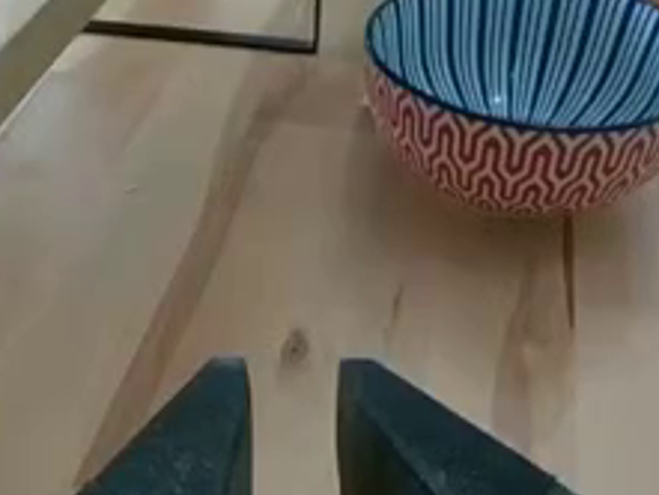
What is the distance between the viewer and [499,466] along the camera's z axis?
0.080m

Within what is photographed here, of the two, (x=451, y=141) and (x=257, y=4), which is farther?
(x=257, y=4)

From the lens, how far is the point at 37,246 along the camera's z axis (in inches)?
13.48

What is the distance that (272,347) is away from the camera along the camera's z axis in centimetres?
31.0

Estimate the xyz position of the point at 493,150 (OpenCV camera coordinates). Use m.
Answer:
(0.050, -0.031, 0.313)

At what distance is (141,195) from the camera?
1.206 feet

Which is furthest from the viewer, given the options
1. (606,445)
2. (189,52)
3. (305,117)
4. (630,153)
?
(189,52)

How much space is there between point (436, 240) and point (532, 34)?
9.8 cm

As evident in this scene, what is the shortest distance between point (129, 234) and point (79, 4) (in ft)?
0.569

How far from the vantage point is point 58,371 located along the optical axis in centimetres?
29.7

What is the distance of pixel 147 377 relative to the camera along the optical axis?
0.973 feet

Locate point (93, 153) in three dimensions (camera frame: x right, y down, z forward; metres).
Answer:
(-0.098, -0.039, 0.389)

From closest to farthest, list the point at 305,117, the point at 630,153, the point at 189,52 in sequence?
the point at 630,153
the point at 305,117
the point at 189,52

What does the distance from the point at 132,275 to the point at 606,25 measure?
0.659ft

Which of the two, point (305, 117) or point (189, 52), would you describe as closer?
point (305, 117)

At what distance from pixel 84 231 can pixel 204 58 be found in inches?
5.51

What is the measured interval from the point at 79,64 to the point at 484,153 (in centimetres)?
22.2

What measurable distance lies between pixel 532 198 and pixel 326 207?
0.259ft

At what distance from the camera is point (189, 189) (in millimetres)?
372

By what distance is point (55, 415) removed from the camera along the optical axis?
11.13 inches

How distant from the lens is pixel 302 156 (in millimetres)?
394

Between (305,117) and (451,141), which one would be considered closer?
(451,141)

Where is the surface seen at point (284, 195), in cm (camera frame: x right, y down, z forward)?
(-1.8, -2.0, 37.1)
